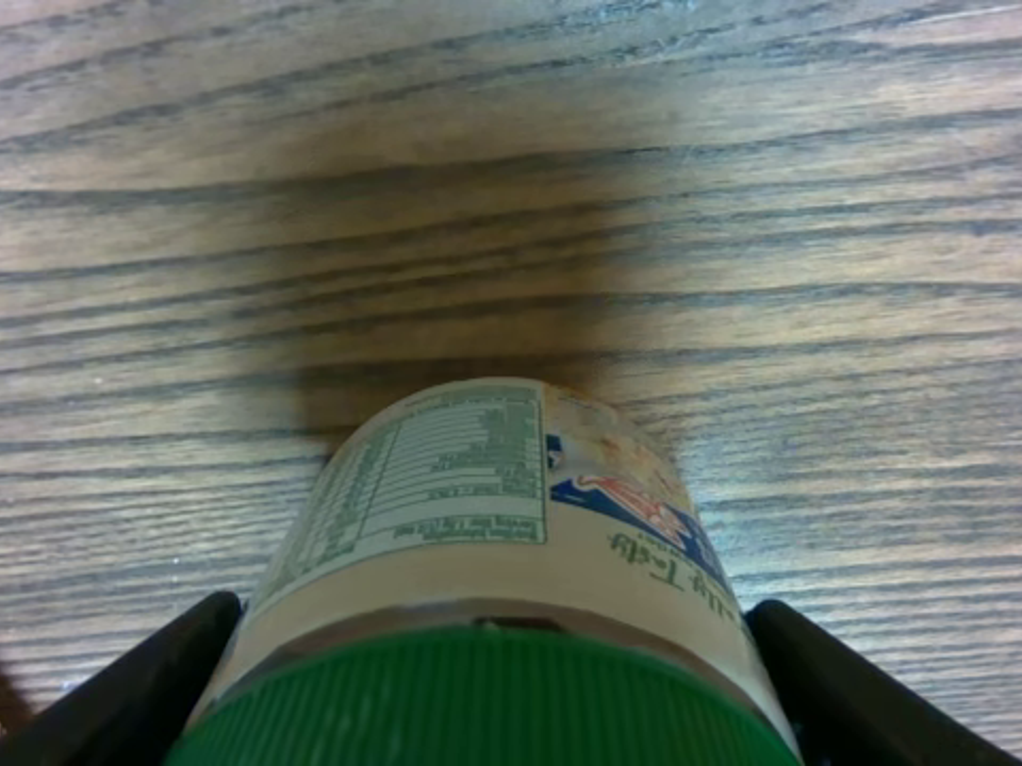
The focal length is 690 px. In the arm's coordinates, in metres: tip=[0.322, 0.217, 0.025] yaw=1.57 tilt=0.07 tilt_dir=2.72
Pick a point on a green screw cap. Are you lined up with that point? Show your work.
Green screw cap: at (490, 703)
Going straight down, the gripper lands at: (512, 512)
Offset right in the picture ≈ -0.002 m
Offset up in the picture ≈ 0.022 m (as if seen from straight overhead; perspective puts the point's pixel below the landing spot)
Picture right, in the arm's axes = (cos(yaw), sin(yaw)) = (cos(1.57), sin(1.57)) = (0.001, 1.000)
Picture up, in the arm's axes = (-sin(yaw), cos(yaw)) = (-1.000, 0.001)
Move = offset right × picture right + offset up × picture up = -0.002 × (0.001, 1.000) + 0.022 × (-1.000, 0.001) = (-0.022, -0.002) m
Goal = tip + move = (0.322, 0.217) + (-0.022, -0.002) = (0.300, 0.215) m
Length of the move = √((-0.022)² + (-0.002)²) = 0.022 m
Lined up (within 0.02 m)? 0.022 ≥ 0.02, so no
